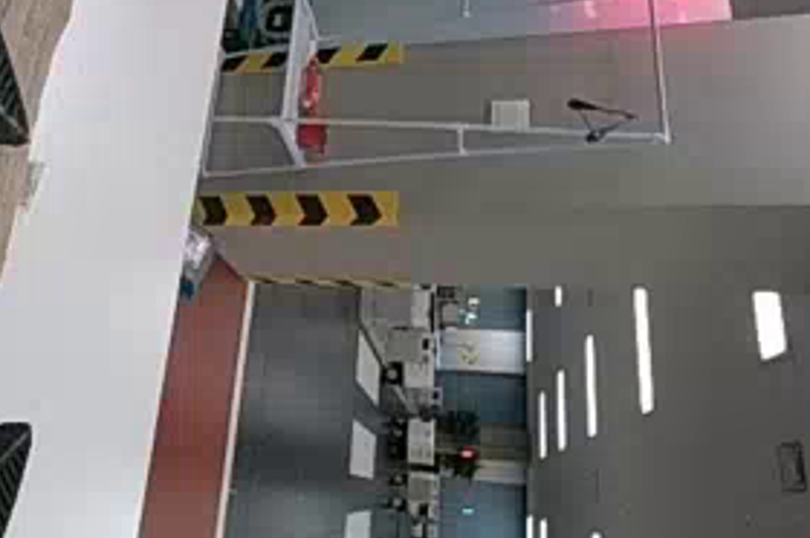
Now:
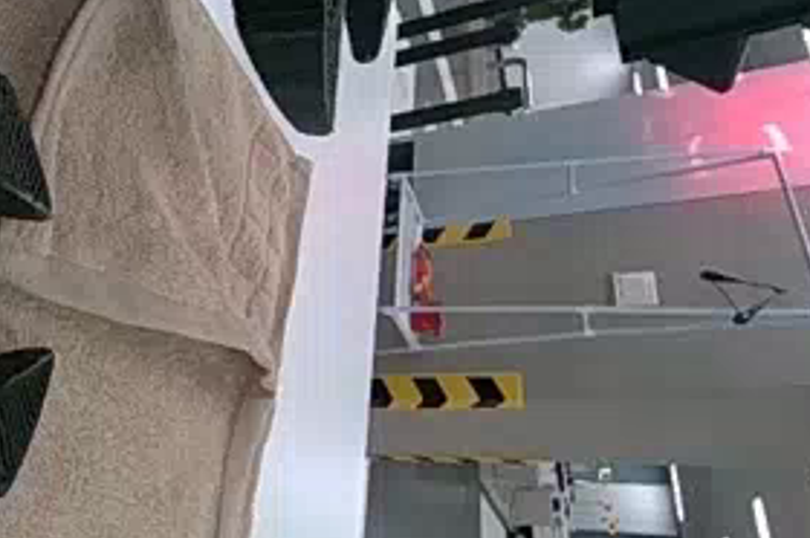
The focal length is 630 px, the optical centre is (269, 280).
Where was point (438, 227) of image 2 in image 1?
[333, 46]
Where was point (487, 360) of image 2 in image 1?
[367, 178]
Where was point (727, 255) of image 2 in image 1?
[594, 87]
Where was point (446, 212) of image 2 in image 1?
[342, 30]
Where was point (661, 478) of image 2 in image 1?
[517, 325]
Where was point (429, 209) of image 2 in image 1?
[325, 26]
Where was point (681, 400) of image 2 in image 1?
[534, 220]
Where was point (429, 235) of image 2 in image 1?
[323, 55]
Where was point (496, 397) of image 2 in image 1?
[373, 214]
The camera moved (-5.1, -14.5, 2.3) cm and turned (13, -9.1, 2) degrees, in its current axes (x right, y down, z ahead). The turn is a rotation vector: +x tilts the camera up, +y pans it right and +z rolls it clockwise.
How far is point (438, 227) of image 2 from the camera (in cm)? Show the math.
Same point in image 1: (333, 46)
Lens distortion: small
With the camera's turn undone = (333, 46) rotated by (-13, 9.1, -2) degrees = (425, 191)
Parallax in y = 191 - 227 = -36 px
Pixels from centre = 191 - 280 = -89 px
Depth = (focal length · move down - pixels from centre · move ahead) / parallax = (630 · (-14.5) - (-89) · 2.3) / (-36) = (-9135 - (-204.7)) / (-36) = -8930.3 / (-36) = 248.1 cm
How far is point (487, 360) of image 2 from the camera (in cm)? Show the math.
Same point in image 1: (367, 178)
Lens distortion: small
With the camera's turn undone = (367, 178) rotated by (-13, 9.1, -2) degrees = (470, 316)
Parallax in y = 316 - 360 = -44 px
Pixels from centre = 316 - 280 = 36 px
Depth = (focal length · move down - pixels from centre · move ahead) / parallax = (630 · (-14.5) - 36 · 2.3) / (-44) = (-9135 - 82.8) / (-44) = -9217.8 / (-44) = 209.5 cm
